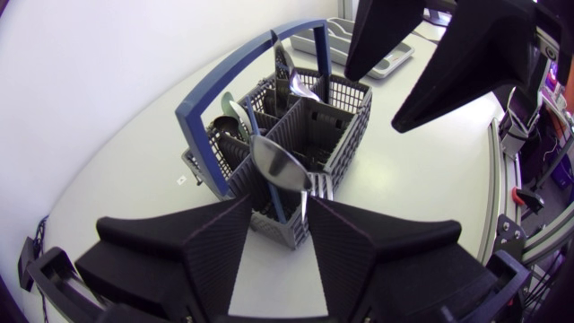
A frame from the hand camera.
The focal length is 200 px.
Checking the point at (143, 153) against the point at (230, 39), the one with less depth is the point at (143, 153).
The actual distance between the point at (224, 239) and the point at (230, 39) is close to 0.801 m.
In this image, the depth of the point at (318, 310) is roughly 0.183 m.
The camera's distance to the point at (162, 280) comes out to 0.031 m.
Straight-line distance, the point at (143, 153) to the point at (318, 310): 0.473 m.
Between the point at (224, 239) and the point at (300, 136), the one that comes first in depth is the point at (224, 239).
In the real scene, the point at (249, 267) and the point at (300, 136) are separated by 0.193 m, point to point.
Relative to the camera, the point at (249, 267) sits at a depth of 0.233 m.
